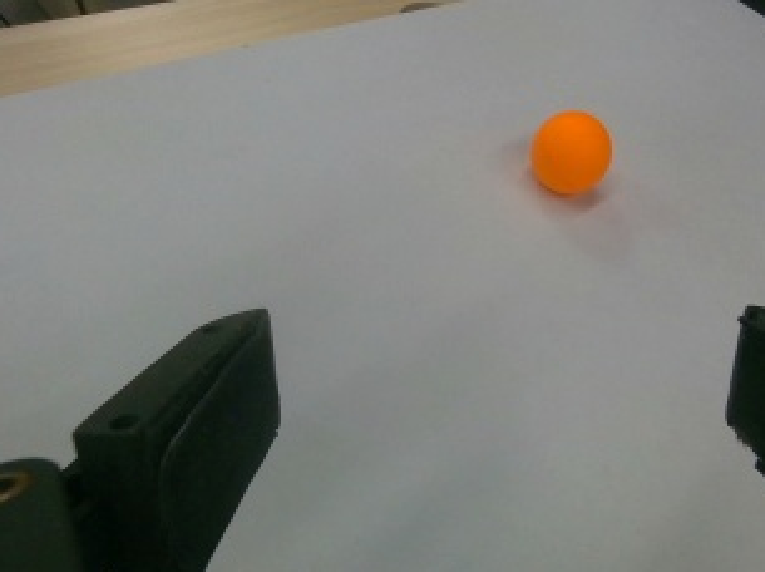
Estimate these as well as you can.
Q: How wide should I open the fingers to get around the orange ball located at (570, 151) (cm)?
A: 3.8 cm.
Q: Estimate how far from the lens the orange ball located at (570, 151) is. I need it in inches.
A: 10.2 in.
